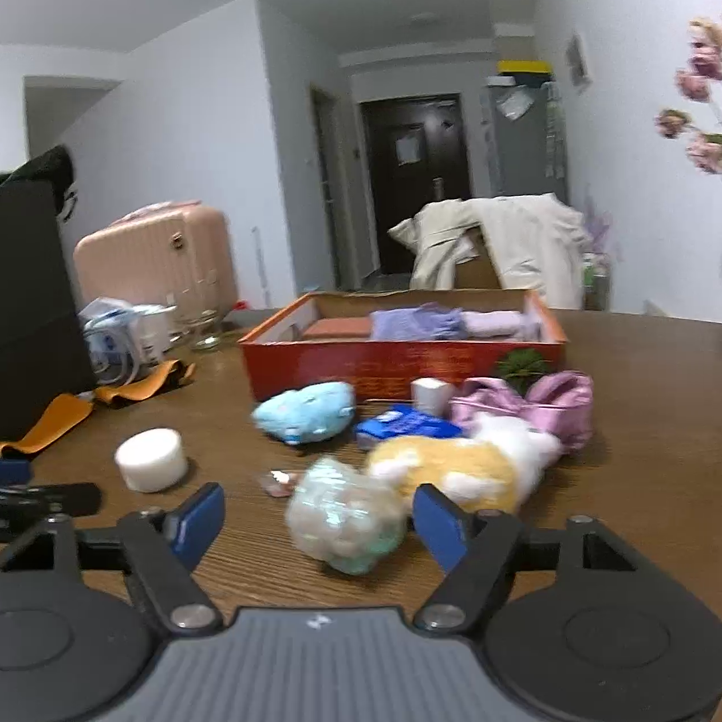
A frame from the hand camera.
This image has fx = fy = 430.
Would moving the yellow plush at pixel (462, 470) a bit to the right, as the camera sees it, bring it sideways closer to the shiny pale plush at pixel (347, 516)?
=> no
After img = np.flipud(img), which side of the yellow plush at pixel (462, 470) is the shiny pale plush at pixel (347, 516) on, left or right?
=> left
